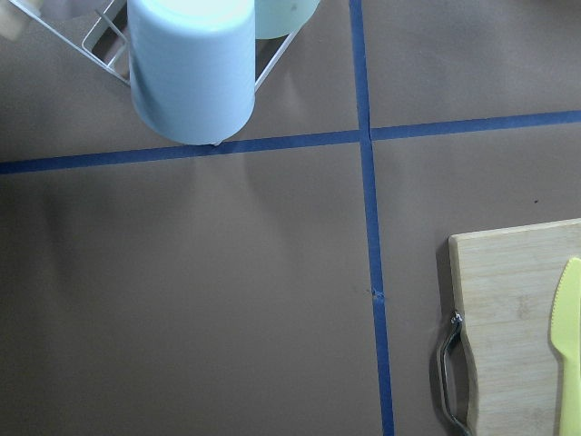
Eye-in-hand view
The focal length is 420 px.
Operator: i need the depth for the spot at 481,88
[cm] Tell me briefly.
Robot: 34.2 centimetres or so.
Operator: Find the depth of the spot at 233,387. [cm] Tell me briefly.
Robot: 35.5 centimetres from the camera.
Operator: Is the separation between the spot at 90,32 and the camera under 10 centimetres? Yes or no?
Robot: No.
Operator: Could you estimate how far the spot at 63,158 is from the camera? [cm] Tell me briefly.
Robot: Looks like 34.7 centimetres.
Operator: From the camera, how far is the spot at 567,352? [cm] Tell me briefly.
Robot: Close to 33.8 centimetres.
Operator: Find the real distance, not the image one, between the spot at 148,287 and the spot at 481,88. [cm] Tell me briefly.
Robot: Around 31.8 centimetres.
